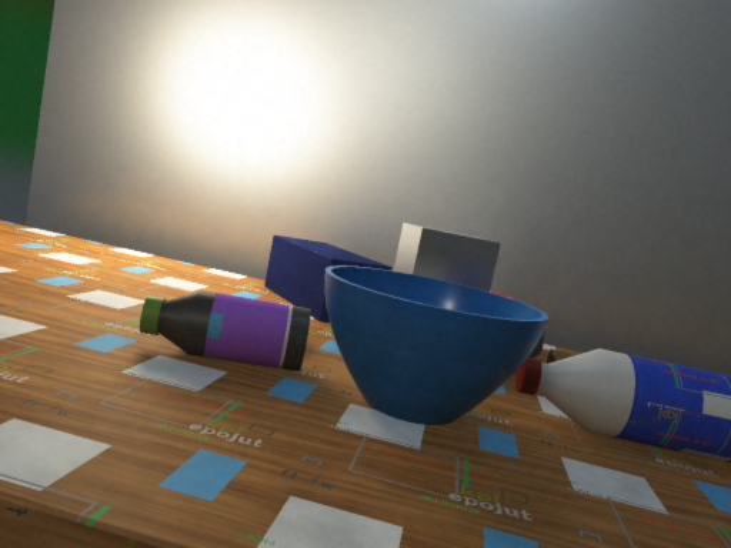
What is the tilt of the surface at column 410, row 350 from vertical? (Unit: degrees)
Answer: 23°
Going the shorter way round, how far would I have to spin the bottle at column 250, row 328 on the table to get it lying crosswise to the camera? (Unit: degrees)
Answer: 8°
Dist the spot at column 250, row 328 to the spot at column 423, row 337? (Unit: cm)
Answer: 15.2 cm
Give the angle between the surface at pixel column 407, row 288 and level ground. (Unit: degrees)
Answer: 78°
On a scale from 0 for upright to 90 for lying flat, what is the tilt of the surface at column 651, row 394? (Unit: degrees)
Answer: 23°
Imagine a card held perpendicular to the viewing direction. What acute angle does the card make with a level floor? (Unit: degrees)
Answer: 83°
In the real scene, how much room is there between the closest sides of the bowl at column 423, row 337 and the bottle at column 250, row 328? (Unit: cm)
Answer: 2.0 cm
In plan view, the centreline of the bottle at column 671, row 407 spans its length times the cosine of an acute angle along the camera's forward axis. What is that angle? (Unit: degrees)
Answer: 87°
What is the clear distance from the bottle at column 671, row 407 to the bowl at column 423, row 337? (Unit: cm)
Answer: 1.9 cm
